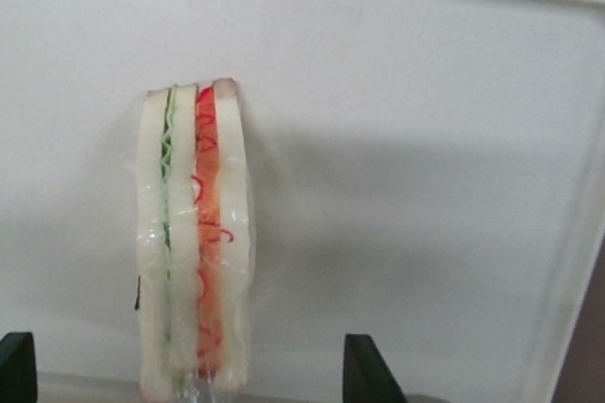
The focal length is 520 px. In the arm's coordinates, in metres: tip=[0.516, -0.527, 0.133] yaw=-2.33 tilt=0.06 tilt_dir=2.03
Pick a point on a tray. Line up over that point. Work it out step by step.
Tray: at (439, 123)
Spot straight below the gripper: (205, 272)
Offset right in the picture ~ 0.119 m
Offset up in the picture ~ 0.051 m
Picture right, in the arm's axes = (cos(yaw), sin(yaw)) = (cos(-2.33), sin(-2.33)) = (-0.688, -0.725)
Picture up, in the arm's axes = (-sin(yaw), cos(yaw)) = (0.725, -0.688)
Move = offset right * picture right + offset up * picture up = 0.119 * (-0.688, -0.725) + 0.051 * (0.725, -0.688) = (-0.045, -0.121) m
Goal = tip + move = (0.516, -0.527) + (-0.045, -0.121) = (0.471, -0.648) m
Distance to move = sqrt((-0.045)**2 + (-0.121)**2) = 0.129 m
Lined up already (within 0.02 m)? 0.129 >= 0.02, so no
